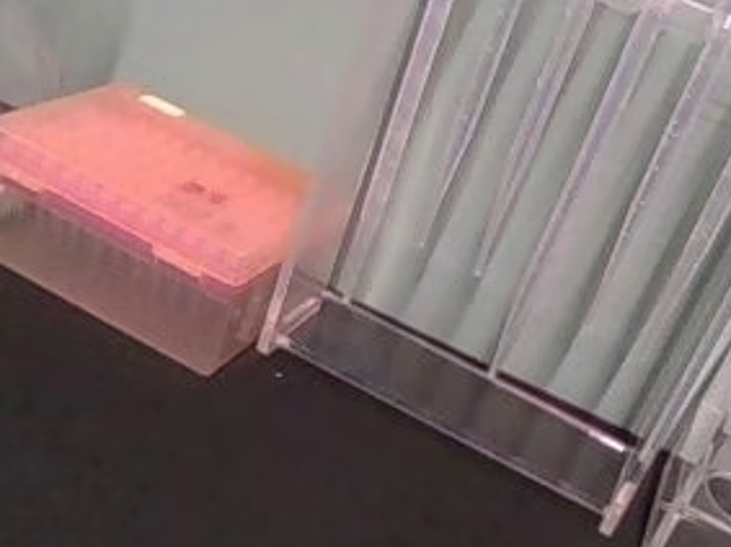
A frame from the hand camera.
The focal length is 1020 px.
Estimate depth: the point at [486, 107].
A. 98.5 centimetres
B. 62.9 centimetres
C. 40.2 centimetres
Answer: C
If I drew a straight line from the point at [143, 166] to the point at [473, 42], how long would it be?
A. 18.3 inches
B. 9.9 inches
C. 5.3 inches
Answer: C
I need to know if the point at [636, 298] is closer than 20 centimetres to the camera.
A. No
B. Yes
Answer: A
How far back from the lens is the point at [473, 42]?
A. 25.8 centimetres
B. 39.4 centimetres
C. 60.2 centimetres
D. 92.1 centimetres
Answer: B
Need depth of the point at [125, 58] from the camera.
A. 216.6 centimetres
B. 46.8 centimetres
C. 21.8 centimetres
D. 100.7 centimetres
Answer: B
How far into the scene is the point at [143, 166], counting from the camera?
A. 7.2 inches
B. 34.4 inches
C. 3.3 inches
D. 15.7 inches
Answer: D
